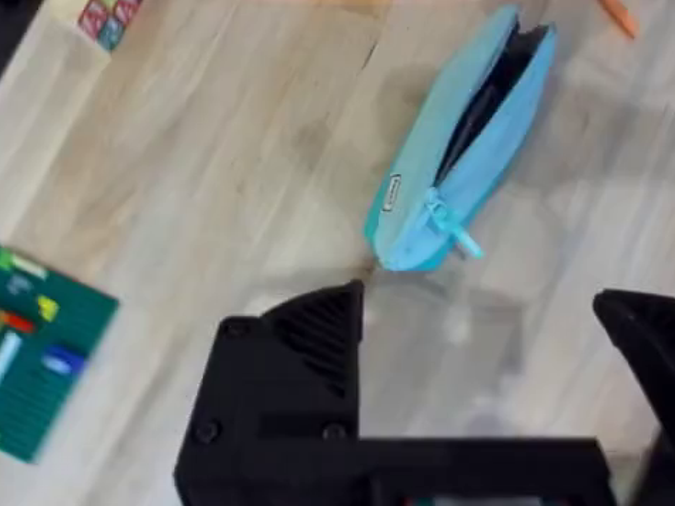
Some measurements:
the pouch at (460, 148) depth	390 mm
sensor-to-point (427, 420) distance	451 mm
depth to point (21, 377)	474 mm
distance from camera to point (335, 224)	477 mm
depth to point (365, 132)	486 mm
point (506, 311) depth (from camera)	458 mm
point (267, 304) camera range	473 mm
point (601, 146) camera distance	470 mm
